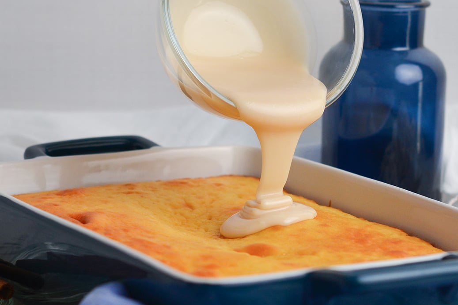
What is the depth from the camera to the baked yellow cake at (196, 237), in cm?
100.2
